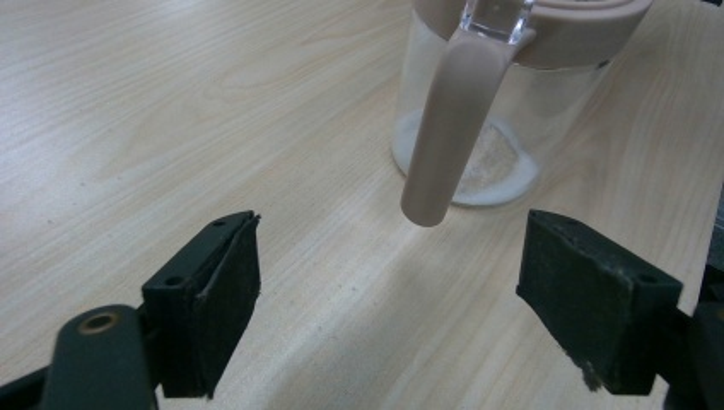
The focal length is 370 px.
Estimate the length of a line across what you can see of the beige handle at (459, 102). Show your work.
True span ≈ 6.5 cm
Edges: (405, 212), (490, 40)
Apparent span = √((490 − 405)² + (212 − 40)²) = 192 px
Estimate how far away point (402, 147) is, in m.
0.18
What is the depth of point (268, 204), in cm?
17.3
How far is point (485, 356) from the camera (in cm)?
13.7
